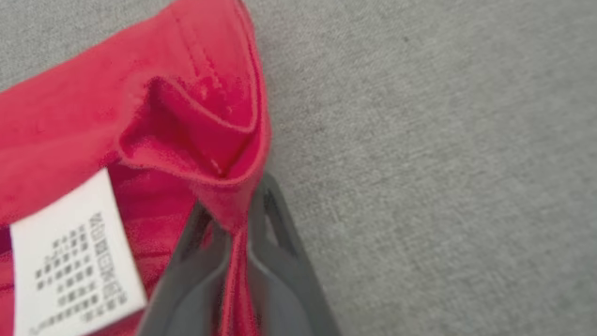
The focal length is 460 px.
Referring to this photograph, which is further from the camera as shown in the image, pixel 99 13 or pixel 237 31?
pixel 99 13

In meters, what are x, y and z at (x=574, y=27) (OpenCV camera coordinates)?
(0.068, -0.035, 0.122)

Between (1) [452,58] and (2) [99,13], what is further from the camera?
(2) [99,13]

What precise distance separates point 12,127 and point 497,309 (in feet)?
0.407

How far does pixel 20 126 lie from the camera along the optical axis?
118mm

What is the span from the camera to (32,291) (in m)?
0.089

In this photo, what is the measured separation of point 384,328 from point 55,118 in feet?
0.313

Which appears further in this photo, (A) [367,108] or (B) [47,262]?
(A) [367,108]

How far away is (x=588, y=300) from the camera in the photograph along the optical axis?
9.1cm

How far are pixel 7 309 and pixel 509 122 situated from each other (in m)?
0.121

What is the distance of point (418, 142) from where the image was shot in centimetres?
11.1

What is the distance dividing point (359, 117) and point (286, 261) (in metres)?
0.052

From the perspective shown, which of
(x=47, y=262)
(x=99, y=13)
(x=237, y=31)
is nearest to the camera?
(x=47, y=262)

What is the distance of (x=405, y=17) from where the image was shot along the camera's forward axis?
13.2 centimetres

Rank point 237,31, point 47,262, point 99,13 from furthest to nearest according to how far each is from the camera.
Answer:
point 99,13 → point 237,31 → point 47,262

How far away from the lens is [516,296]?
0.093 metres

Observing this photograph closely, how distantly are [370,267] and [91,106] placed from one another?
8.0cm

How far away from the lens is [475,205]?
0.336 ft

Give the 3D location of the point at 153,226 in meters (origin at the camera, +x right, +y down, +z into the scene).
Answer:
(-0.033, 0.013, 0.102)

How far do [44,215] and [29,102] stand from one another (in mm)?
42

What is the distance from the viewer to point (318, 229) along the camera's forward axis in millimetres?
103

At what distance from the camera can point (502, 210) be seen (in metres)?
0.101

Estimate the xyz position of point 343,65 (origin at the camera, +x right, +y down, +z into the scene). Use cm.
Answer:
(1.2, -2.8, 12.6)
